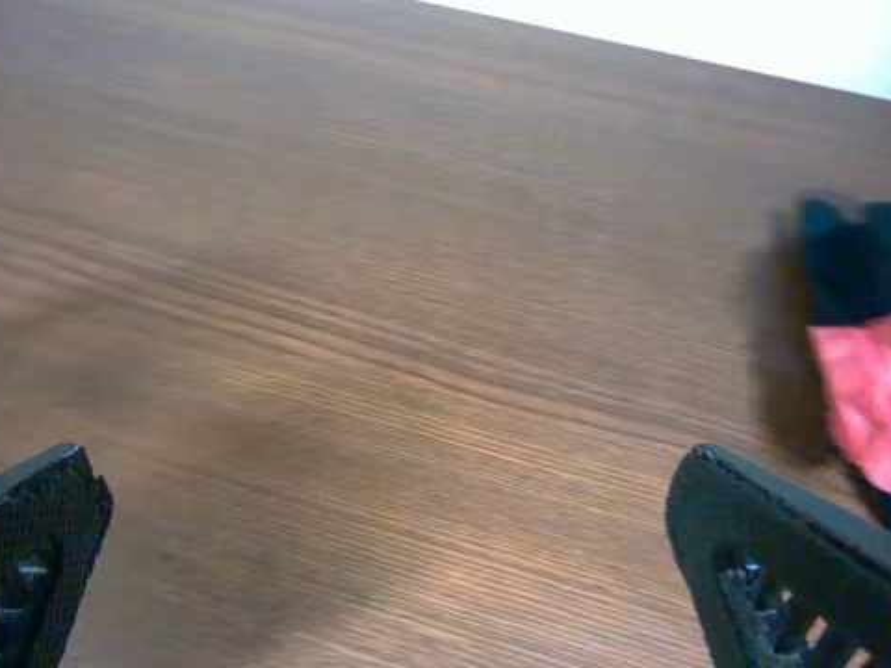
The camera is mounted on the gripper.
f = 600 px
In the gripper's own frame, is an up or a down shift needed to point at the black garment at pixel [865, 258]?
down
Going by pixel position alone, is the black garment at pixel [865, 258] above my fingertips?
yes
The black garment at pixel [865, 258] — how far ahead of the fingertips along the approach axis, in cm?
24.0
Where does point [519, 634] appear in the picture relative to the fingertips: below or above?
below
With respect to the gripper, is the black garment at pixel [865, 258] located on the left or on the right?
right
